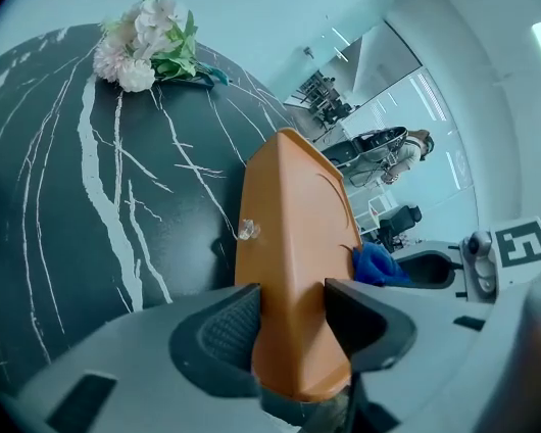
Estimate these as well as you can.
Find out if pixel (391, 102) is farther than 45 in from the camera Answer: yep
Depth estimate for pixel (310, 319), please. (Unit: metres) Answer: Pixel (310, 319) sits about 0.092 m away.
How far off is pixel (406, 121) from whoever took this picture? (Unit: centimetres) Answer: Roughly 155.4 cm.
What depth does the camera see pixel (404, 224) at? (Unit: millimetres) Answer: 2199 mm from the camera.
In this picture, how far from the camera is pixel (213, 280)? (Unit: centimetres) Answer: Looks like 12.8 cm.
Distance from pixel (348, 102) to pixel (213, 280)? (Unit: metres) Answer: roughly 4.420 m
